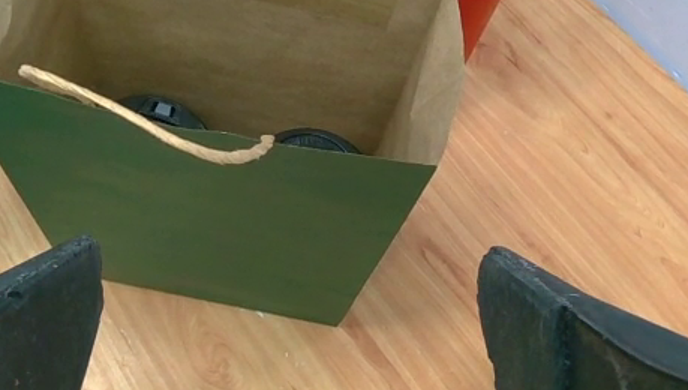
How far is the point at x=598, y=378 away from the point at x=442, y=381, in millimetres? 444
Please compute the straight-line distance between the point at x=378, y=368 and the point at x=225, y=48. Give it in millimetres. 271
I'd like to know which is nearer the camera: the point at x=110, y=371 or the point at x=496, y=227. point at x=110, y=371
